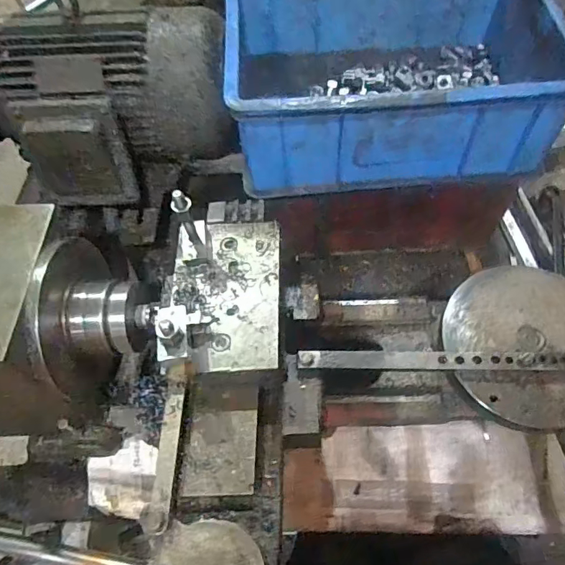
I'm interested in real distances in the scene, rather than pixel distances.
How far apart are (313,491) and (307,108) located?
44.2 cm

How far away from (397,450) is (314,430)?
0.139m

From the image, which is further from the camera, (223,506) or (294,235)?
(294,235)

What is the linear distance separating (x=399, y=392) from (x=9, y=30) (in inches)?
25.83

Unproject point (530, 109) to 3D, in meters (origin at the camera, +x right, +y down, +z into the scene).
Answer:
(0.280, -0.194, 0.527)

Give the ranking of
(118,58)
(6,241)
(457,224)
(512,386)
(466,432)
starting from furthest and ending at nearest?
(457,224), (118,58), (466,432), (512,386), (6,241)

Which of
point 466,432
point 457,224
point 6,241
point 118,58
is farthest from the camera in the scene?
point 457,224

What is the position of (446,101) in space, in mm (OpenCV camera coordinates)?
(180, -196, 518)

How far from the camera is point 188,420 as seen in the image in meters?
0.487

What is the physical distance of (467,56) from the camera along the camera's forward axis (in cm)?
73.1

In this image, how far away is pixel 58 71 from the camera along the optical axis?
0.625m

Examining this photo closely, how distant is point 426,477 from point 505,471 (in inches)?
3.71

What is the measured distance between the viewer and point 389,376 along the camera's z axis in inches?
21.29

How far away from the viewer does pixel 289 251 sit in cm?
69.6

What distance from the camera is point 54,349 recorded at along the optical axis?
433 millimetres

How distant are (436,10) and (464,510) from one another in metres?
0.701

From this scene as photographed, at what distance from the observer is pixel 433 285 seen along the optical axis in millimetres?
716

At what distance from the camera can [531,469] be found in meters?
0.539

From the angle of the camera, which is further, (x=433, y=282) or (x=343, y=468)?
(x=433, y=282)

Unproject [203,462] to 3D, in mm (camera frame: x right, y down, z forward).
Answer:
(-73, 172, 459)

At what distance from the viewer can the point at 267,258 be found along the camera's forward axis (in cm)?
52.9

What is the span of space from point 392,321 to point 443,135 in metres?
0.226

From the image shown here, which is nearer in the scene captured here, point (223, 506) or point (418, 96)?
point (223, 506)
